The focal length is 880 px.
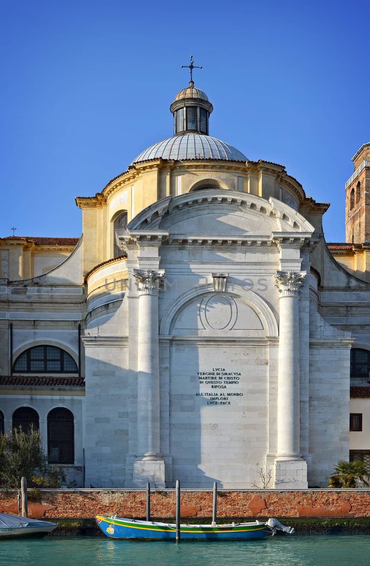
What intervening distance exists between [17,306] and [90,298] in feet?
11.8

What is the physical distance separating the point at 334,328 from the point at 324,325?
40 cm

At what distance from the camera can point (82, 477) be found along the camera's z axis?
1241 inches

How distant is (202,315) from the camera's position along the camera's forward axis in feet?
104

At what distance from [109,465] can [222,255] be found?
8382 mm

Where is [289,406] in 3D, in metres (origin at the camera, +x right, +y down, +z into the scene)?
(3.62, 4.26, 30.62)

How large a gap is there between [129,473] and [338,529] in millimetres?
7430

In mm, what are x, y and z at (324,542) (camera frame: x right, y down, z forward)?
(4062, 7514, 25672)

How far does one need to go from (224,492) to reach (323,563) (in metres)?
4.61

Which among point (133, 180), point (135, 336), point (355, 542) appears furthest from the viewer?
point (133, 180)

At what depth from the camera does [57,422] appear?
107ft

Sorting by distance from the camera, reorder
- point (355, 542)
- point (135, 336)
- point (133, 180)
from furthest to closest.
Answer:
point (133, 180) → point (135, 336) → point (355, 542)

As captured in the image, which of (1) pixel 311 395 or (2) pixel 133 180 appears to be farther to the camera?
(2) pixel 133 180

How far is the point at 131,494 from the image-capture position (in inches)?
1063

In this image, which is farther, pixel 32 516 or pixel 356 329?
pixel 356 329

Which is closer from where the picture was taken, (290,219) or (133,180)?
(290,219)

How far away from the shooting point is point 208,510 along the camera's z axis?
26750 millimetres

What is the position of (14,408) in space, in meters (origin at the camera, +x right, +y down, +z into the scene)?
(-6.31, 4.62, 32.69)

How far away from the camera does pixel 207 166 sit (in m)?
37.1

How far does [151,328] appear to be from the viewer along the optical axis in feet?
101

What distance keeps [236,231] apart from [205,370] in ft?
16.8

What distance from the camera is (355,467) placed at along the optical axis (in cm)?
2930

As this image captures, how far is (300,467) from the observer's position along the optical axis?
99.1ft
